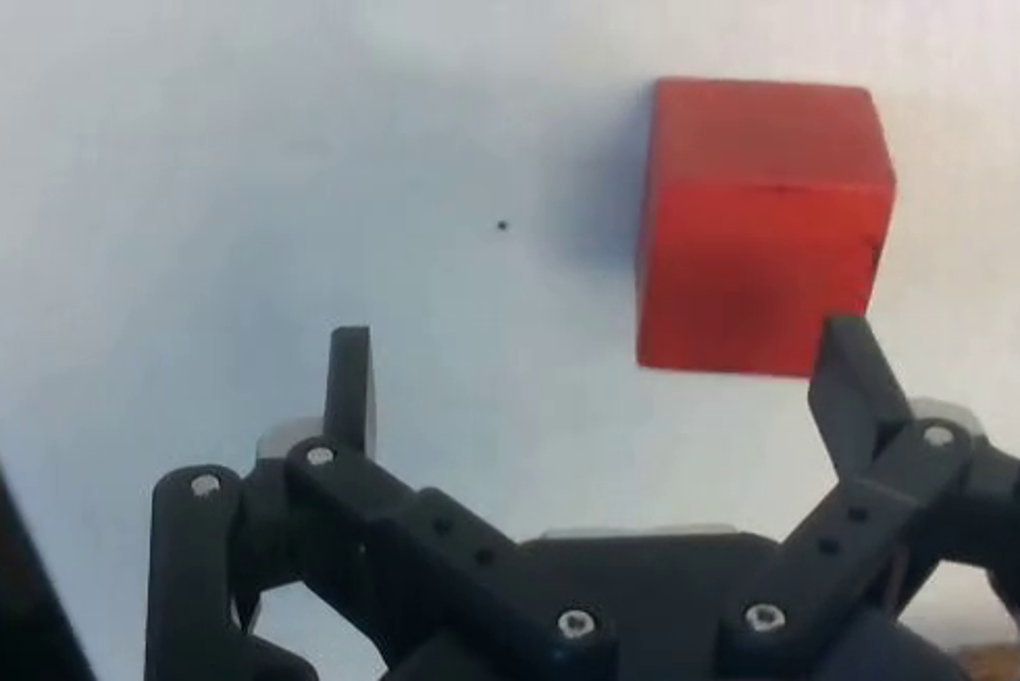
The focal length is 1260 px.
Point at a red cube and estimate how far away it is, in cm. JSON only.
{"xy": [769, 175], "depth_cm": 25.7}
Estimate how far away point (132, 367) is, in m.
0.374
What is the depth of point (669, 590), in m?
0.146
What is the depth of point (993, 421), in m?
0.351
